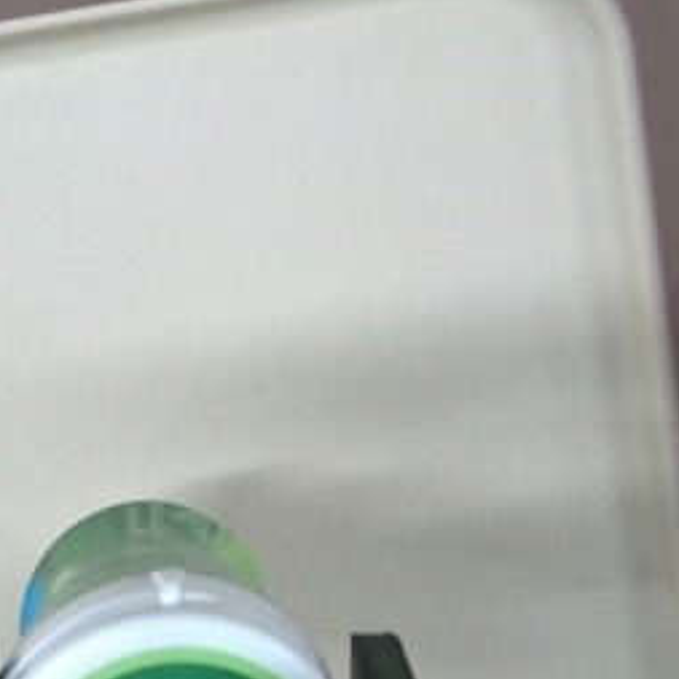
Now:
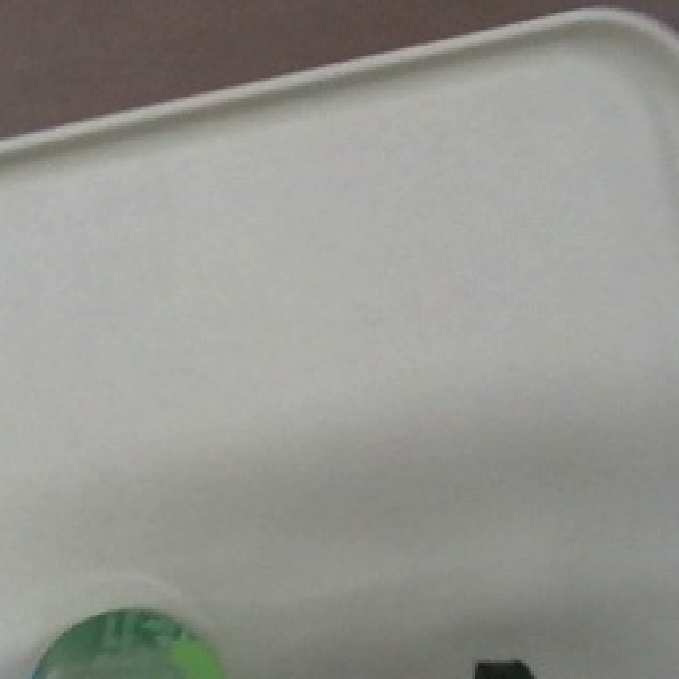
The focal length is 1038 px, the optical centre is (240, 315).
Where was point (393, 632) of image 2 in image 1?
[266, 533]
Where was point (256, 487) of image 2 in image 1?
[144, 390]
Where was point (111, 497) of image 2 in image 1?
[4, 392]
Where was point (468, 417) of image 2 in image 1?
[352, 336]
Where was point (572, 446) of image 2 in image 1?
[450, 370]
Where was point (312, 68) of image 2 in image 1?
out of view
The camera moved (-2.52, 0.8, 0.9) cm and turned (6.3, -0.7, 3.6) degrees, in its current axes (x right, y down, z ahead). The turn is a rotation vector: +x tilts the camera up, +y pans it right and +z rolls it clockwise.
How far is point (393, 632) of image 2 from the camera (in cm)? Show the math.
In image 1: (266, 533)
Lens distortion: small
Corrected for the turn = (266, 533) rotated by (-6.3, 0.7, -3.6) degrees = (297, 653)
Disparity in x = 297 - 393 = -96 px
Pixels from centre = 297 - 240 = 57 px
Depth = (focal length × move right - pixels from centre × move ahead) / disparity = (1038 × (-2.52) - 57 × 0.9) / (-96) = (-2615.76 - 51.3) / (-96) = -2667.06 / (-96) = 27.8 cm
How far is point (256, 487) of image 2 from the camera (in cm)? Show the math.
In image 1: (144, 390)
Lens distortion: small
Corrected for the turn = (144, 390) rotated by (-6.3, 0.7, -3.6) degrees = (164, 512)
Disparity in x = 164 - 256 = -92 px
Pixels from centre = 164 - 240 = -76 px
Depth = (focal length × move right - pixels from centre × move ahead) / disparity = (1038 × (-2.52) - (-76) × 0.9) / (-92) = (-2615.76 - (-68.4)) / (-92) = -2547.36 / (-92) = 27.7 cm
